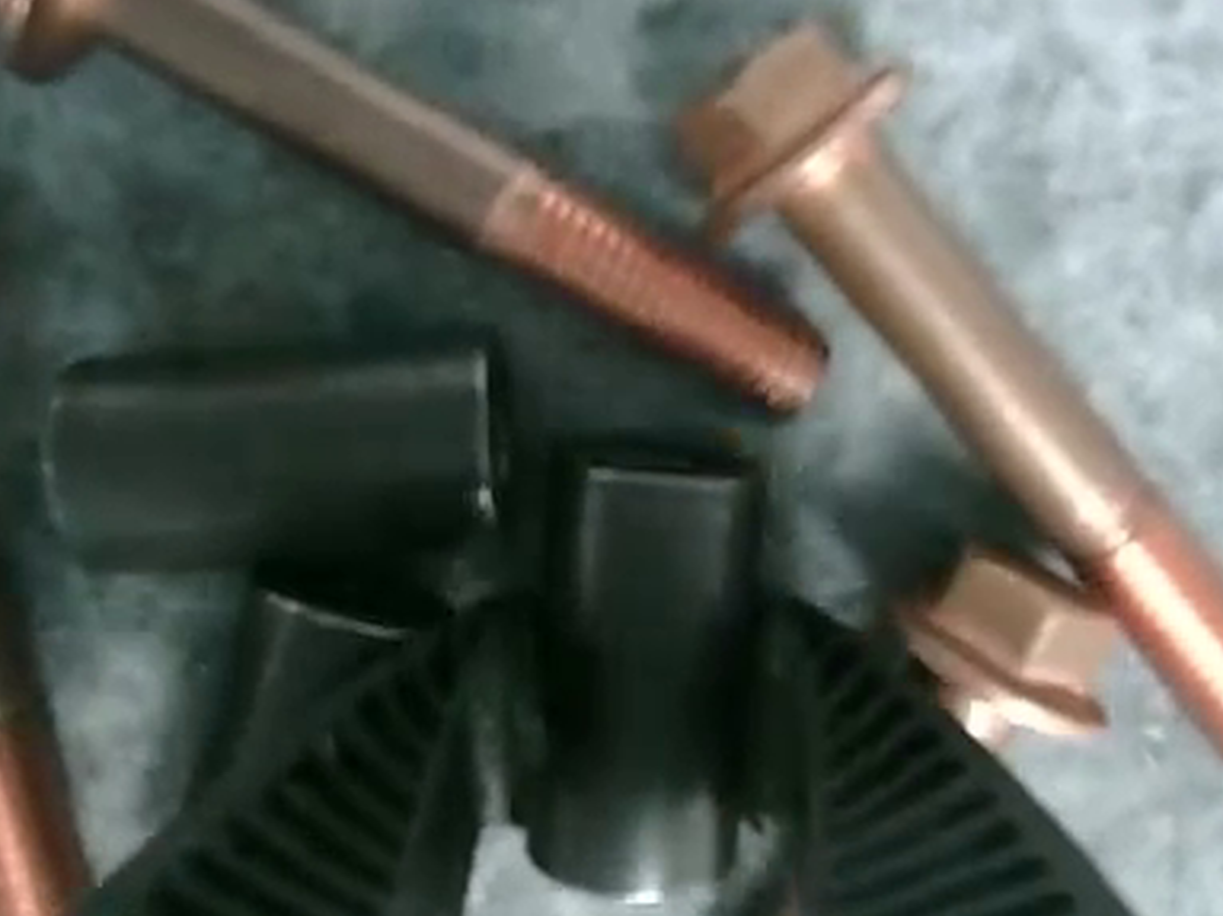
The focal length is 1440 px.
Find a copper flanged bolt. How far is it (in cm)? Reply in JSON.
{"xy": [787, 138], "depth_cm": 10.2}
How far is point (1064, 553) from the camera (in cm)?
11.5
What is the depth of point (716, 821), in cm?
11.1
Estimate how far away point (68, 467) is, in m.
0.107
